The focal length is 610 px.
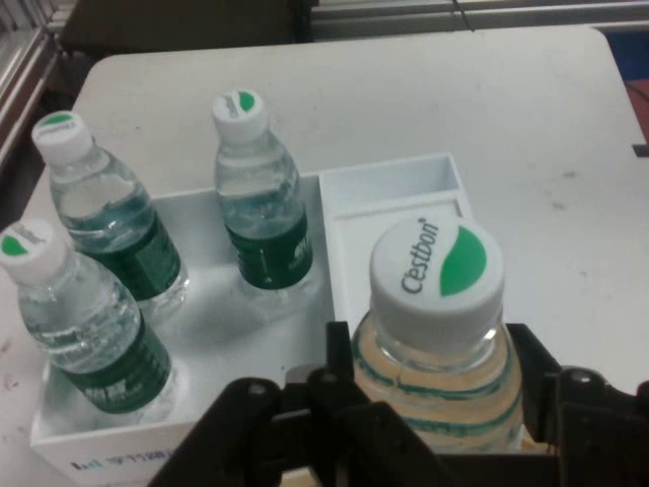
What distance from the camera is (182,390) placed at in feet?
1.51

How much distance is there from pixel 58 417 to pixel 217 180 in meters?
0.18

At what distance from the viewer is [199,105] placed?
676 mm

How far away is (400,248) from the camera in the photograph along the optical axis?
0.15 metres

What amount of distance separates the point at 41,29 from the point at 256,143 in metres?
0.68

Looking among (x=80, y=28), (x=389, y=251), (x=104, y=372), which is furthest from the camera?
(x=80, y=28)

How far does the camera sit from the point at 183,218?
0.50 metres

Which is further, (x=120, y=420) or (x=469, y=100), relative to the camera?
(x=469, y=100)

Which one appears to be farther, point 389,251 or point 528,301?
point 528,301

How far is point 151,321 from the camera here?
0.50 metres

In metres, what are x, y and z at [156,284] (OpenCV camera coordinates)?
(-0.129, 0.032, 0.469)

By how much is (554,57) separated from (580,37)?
0.155 ft

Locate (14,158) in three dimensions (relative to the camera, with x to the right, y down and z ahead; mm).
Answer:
(-433, -117, 865)

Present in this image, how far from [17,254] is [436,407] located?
247mm

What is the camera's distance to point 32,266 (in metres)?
0.32

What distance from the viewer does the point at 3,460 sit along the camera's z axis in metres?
0.45

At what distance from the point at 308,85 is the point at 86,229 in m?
0.34

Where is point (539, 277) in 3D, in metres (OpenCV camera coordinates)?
(0.169, 0.027, 0.487)

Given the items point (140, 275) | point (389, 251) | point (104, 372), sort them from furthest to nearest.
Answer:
point (140, 275) > point (104, 372) > point (389, 251)

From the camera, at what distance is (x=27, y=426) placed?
18.17 inches

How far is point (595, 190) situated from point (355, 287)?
0.849ft

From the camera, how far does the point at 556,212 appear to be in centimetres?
52.6

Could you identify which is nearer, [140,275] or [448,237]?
[448,237]
